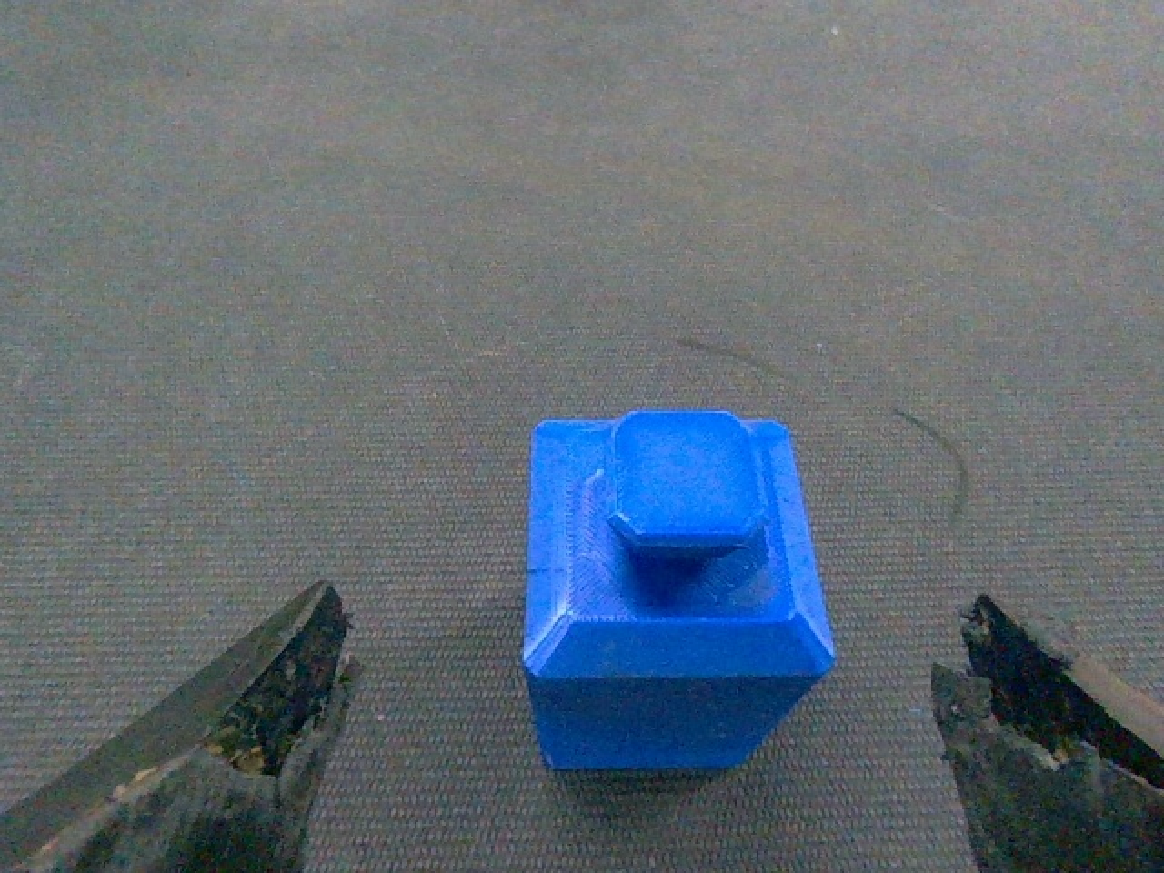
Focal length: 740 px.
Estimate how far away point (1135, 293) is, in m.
0.27
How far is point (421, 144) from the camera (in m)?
0.31
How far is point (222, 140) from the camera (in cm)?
30.8
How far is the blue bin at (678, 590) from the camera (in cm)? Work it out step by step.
Physical span ≈ 4.2 cm
Edge pixels: (528, 590), (821, 590)
Span in the image = 821 - 528 = 293 px
Depth = focal length · physical span / span in the image = 740 · 4.2 / 293 = 10.6 cm
